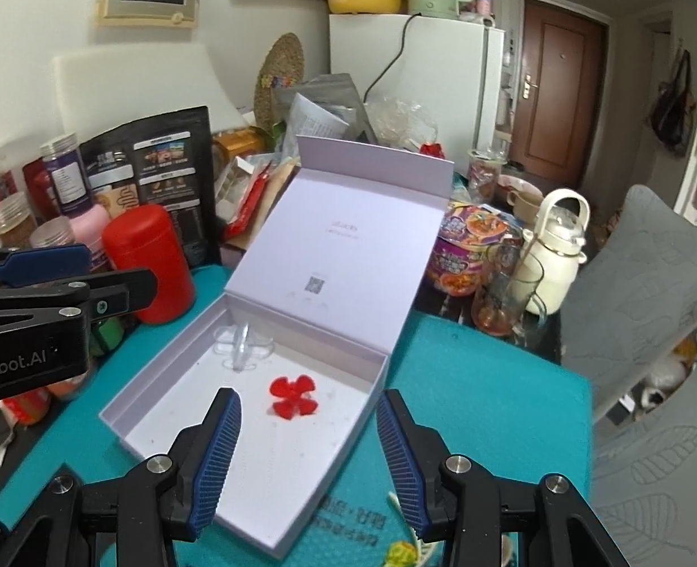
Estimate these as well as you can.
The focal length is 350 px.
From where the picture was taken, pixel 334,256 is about 41 centimeters away.
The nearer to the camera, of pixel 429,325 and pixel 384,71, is pixel 429,325.
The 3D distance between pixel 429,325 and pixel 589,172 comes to 360 centimeters.
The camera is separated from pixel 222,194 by 51 centimeters.
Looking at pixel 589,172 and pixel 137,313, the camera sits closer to pixel 137,313.
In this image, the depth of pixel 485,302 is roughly 44 centimeters.
